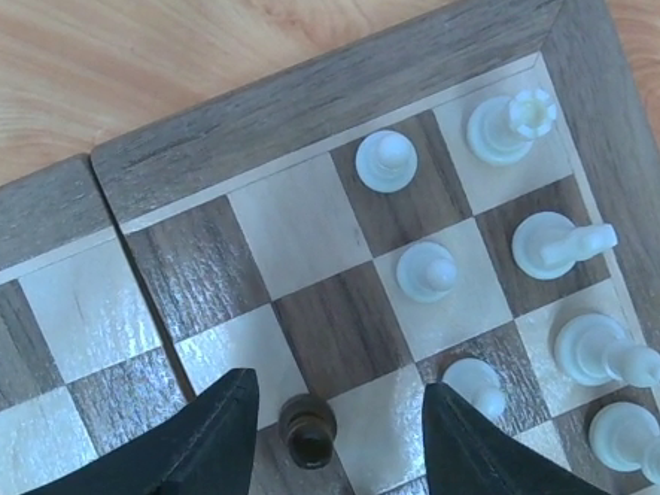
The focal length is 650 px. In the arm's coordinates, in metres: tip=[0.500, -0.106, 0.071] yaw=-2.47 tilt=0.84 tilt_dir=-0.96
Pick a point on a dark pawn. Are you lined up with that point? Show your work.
Dark pawn: at (306, 430)
Spot straight below the gripper: (331, 375)
Gap right in the picture ≈ -0.007 m
Gap up in the picture ≈ -0.011 m
Picture right, in the arm's axes = (cos(yaw), sin(yaw)) = (cos(-2.47), sin(-2.47)) = (-0.783, -0.622)
Picture up, in the arm's axes = (-sin(yaw), cos(yaw)) = (0.622, -0.783)
Move = gap right × picture right + gap up × picture up = -0.007 × (-0.783, -0.622) + (-0.011) × (0.622, -0.783) = (-0.001, 0.013) m
Goal = tip + move = (0.500, -0.106) + (-0.001, 0.013) = (0.499, -0.093) m
Length of the move = √((-0.001)² + 0.013²) = 0.013 m
Lined up (within 0.02 m)? 0.013 < 0.02, so yes
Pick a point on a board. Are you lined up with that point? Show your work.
Board: at (286, 103)
Spot straight below the gripper: (331, 375)
Gap right in the picture ≈ -0.013 m
Gap up in the picture ≈ 0.072 m
Picture right, in the arm's axes = (cos(yaw), sin(yaw)) = (cos(-2.47), sin(-2.47)) = (-0.783, -0.622)
Picture up, in the arm's axes = (-sin(yaw), cos(yaw)) = (0.622, -0.783)
Move = gap right × picture right + gap up × picture up = -0.013 × (-0.783, -0.622) + 0.072 × (0.622, -0.783) = (0.055, -0.048) m
Goal = tip + move = (0.500, -0.106) + (0.055, -0.048) = (0.555, -0.154) m
Length of the move = √(0.055² + (-0.048)²) = 0.073 m
Lined up (within 0.02 m)? 0.073 ≥ 0.02, so no
